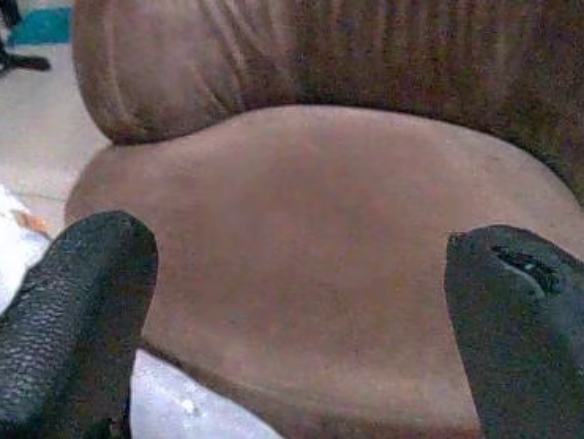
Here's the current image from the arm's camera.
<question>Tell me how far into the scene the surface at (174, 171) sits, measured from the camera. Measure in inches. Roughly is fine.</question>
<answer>roughly 33 inches</answer>
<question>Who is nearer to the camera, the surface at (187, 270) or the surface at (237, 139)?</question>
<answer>the surface at (187, 270)</answer>
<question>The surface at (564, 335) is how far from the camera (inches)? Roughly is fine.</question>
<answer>roughly 3 inches</answer>
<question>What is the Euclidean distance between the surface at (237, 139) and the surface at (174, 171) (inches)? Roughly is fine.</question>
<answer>roughly 5 inches</answer>
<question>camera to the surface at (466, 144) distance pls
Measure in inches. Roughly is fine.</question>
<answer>roughly 35 inches</answer>
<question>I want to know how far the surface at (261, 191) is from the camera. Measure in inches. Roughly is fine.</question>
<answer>roughly 30 inches</answer>
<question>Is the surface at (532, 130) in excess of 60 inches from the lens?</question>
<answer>no</answer>
